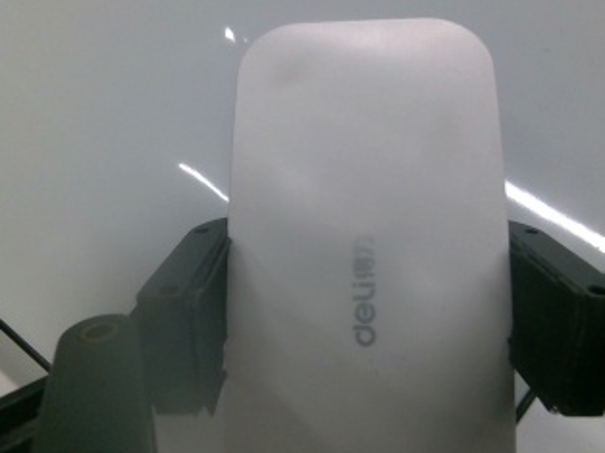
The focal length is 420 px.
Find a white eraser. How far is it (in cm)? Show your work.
Location: (370, 293)
Endpoints: (230, 236), (505, 236)
Size in pixels = 505 - 230 = 275 px
True size ≈ 5.6 cm
Distance = focal length · true size / size in pixels = 420 · 5.6 / 275 = 8.6 cm
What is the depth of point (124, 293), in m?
0.159
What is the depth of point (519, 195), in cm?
14.0
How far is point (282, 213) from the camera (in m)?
0.087
